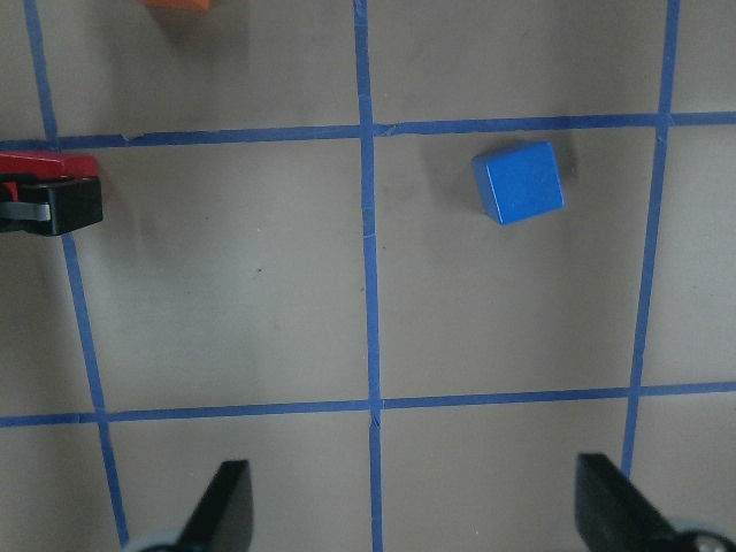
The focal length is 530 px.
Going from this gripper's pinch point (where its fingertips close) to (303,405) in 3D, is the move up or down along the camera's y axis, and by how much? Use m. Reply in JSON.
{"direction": "down", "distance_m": 0.061}

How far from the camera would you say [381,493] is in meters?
0.509

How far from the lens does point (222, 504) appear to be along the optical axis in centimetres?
12.1

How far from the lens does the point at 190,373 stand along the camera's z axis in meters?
0.471

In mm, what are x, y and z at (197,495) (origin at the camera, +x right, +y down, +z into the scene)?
(-169, 212, 503)

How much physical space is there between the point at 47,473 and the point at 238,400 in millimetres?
195

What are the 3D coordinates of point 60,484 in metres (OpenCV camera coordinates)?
(-0.295, 0.199, 0.496)

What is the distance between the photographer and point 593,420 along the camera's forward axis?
0.497m

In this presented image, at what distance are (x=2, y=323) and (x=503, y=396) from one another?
0.443 m

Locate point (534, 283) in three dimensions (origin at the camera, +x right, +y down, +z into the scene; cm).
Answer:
(13.8, 1.0, 46.0)

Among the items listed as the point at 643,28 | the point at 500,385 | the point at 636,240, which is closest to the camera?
the point at 643,28

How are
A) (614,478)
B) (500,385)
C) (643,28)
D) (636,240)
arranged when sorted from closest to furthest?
1. (614,478)
2. (643,28)
3. (636,240)
4. (500,385)

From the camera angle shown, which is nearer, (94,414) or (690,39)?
(690,39)

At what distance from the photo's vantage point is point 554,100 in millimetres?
421

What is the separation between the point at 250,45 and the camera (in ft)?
1.323

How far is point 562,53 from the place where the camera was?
0.412m

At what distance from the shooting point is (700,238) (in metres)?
0.454

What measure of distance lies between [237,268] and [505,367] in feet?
0.826

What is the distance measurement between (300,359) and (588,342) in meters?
0.257

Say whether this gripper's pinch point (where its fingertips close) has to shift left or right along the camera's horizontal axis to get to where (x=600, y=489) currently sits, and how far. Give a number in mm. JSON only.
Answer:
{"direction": "right", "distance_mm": 44}

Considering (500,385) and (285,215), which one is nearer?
(285,215)

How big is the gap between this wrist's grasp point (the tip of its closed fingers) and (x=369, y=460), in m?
0.360

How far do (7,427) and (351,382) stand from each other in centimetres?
31.4

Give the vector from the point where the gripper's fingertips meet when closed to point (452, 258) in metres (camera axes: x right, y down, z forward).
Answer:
(0.055, -0.072, 0.292)

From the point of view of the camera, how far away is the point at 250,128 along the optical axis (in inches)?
16.48

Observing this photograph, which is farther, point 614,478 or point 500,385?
point 500,385

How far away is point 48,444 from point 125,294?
0.167 metres
